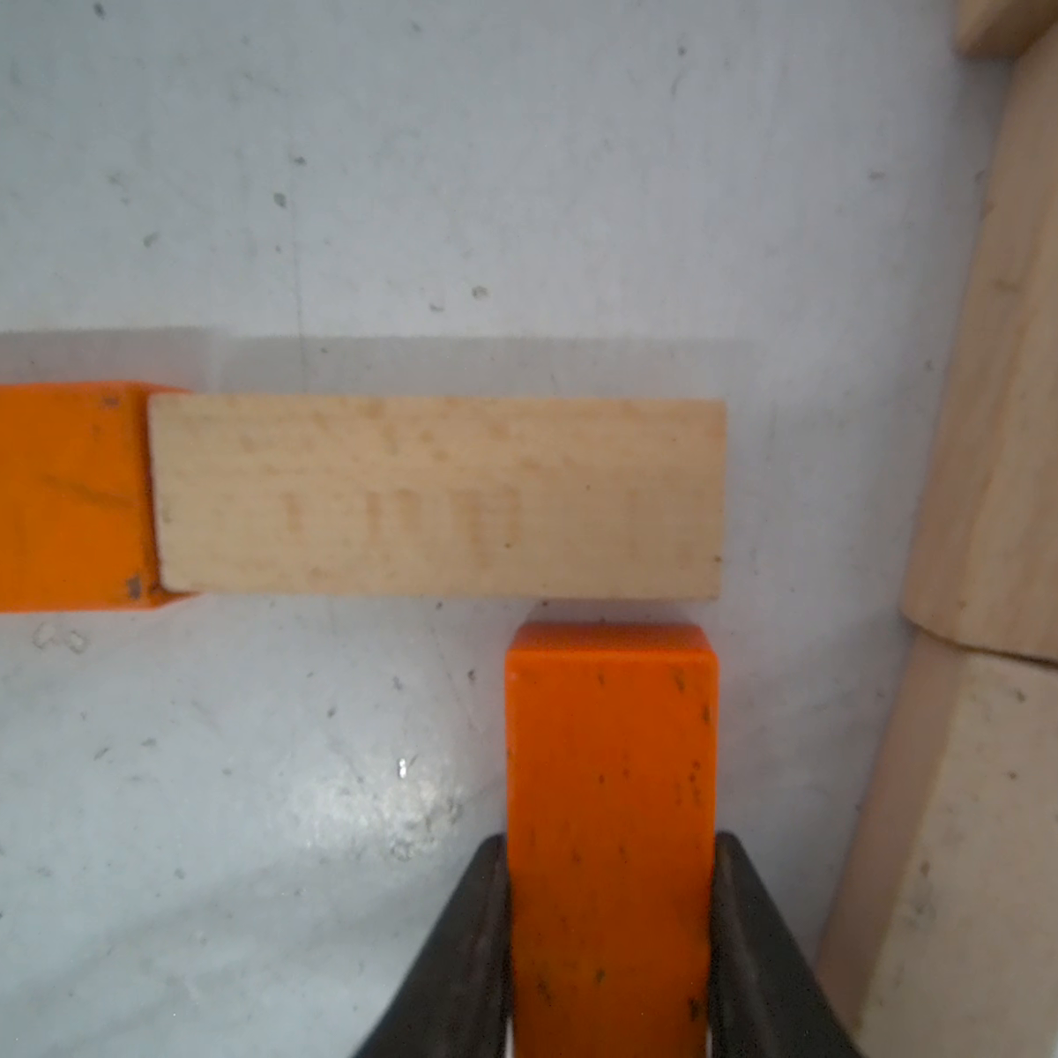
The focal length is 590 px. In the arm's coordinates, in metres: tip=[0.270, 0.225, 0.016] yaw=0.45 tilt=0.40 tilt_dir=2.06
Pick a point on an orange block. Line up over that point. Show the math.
Orange block: at (610, 733)
Where the gripper would land: (616, 867)
Error right in the picture ≈ -0.001 m
Error up in the picture ≈ 0.026 m
Picture right, in the arm's axes = (cos(yaw), sin(yaw)) = (cos(0.45), sin(0.45)) = (0.900, 0.435)
Picture up, in the arm's axes = (-sin(yaw), cos(yaw)) = (-0.435, 0.900)
Move = error right × picture right + error up × picture up = -0.001 × (0.900, 0.435) + 0.026 × (-0.435, 0.900) = (-0.012, 0.023) m
New position = tip + move = (0.270, 0.225) + (-0.012, 0.023) = (0.258, 0.248) m
Length of the move = √((-0.012)² + 0.023²) = 0.026 m
Already lined up (within 0.02 m)? 0.026 ≥ 0.02, so no
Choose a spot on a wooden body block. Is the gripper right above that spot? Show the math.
Wooden body block: at (437, 500)
Where the gripper would land: (616, 867)
Error right in the picture ≈ -0.024 m
Error up in the picture ≈ 0.055 m
Picture right, in the arm's axes = (cos(yaw), sin(yaw)) = (cos(0.45), sin(0.45)) = (0.900, 0.435)
Picture up, in the arm's axes = (-sin(yaw), cos(yaw)) = (-0.435, 0.900)
Move = error right × picture right + error up × picture up = -0.024 × (0.900, 0.435) + 0.055 × (-0.435, 0.900) = (-0.046, 0.039) m
New position = tip + move = (0.270, 0.225) + (-0.046, 0.039) = (0.224, 0.264) m
Length of the move = √((-0.046)² + 0.039²) = 0.060 m
Lined up (within 0.02 m)? 0.060 ≥ 0.02, so no
